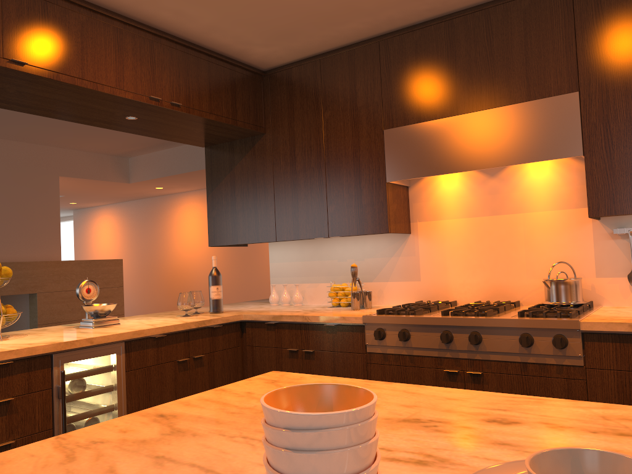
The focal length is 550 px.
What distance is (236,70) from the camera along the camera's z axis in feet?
11.9

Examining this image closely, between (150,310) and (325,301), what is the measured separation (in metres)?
7.38

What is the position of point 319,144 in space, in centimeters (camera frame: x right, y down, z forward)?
(2, -60, 357)

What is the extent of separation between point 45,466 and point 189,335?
7.44 ft

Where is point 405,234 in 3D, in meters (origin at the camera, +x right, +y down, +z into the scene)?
(0.58, -0.01, 3.55)

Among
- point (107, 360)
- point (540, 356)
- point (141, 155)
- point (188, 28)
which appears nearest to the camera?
point (540, 356)

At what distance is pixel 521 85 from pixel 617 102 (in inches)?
18.2

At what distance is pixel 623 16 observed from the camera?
8.46 ft

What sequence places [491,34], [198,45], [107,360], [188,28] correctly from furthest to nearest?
[198,45] > [188,28] > [491,34] > [107,360]

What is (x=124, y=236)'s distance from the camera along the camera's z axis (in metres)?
10.9

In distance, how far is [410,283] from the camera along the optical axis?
3.52 m

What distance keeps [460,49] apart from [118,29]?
1844 mm

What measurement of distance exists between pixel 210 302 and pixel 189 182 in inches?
219

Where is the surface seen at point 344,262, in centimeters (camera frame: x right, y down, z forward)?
(20, 18, 381)

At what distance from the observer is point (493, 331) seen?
256 cm

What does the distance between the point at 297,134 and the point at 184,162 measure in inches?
182

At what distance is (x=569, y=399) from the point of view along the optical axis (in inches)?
93.6

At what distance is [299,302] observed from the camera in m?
3.87

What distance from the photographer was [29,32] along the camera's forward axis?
249 centimetres

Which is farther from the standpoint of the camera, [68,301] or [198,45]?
[68,301]

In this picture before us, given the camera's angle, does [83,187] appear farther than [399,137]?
Yes

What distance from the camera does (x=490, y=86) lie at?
2.93 m

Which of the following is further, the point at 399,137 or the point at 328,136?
the point at 328,136
